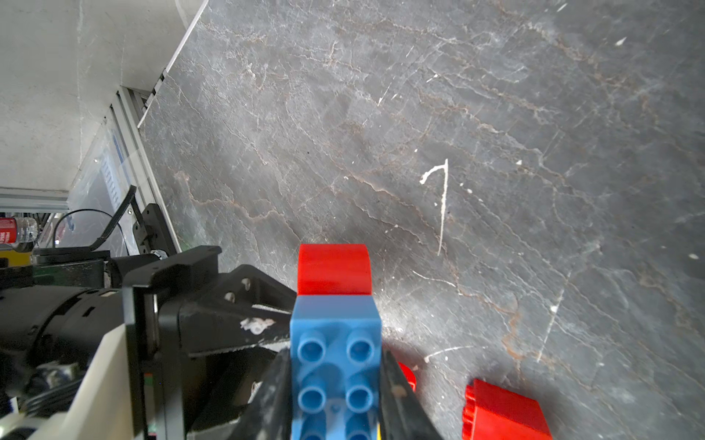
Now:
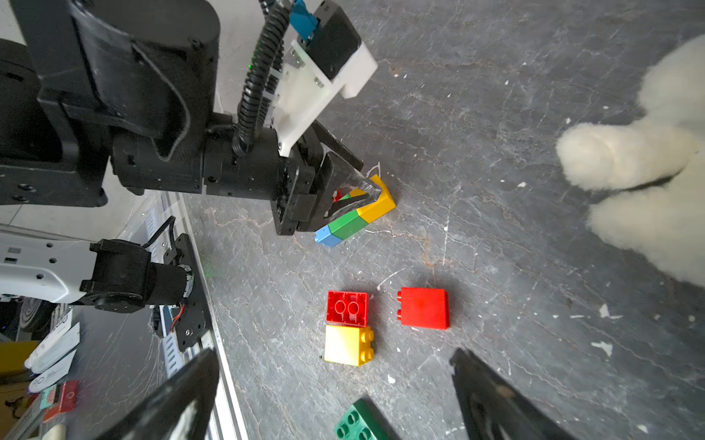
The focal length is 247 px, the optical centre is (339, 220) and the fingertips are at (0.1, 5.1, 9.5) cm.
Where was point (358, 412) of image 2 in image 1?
out of view
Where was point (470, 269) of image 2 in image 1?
[583, 383]
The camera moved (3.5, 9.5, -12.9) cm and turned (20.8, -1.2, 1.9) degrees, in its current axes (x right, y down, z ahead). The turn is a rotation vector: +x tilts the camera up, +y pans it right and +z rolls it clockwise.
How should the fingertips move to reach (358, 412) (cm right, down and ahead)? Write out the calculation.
Match in image 1: out of view, so can't triangulate
Depth ≈ 23.5 cm
Right of the camera ≈ 1.8 cm
Down from the camera ≈ 17.1 cm
From the fingertips = (right, down, depth) - fingertips = (1.8, 17.1, 23.5) - (0.1, 5.1, 9.5) = (1.7, 12.0, 14.0) cm
If I closed now, would that point be between the fingertips? no
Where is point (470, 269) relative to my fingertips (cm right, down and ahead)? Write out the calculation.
Match in image 1: (583, 383)
Lens distortion: small
With the camera's turn undone = (583, 383) rotated by (-20.8, 1.2, -1.9) degrees = (711, 557)
Disparity in y = 557 - 269 = 288 px
Pixels from centre = 557 - 220 = 337 px
Depth = (focal length * move down - pixels from centre * move ahead) / disparity = (247 * 9.5 - 337 * (-12.9)) / 288 = (2346.5 - (-4347.3)) / 288 = 6693.8 / 288 = 23.2 cm
Right of the camera ≈ 12.3 cm
Down from the camera ≈ 4.3 cm
From the fingertips = (right, down, depth) - fingertips = (12.3, 4.3, 23.2) - (0.1, 5.1, 9.5) = (12.2, -0.8, 13.7) cm
If I closed now, would that point be between the fingertips? no
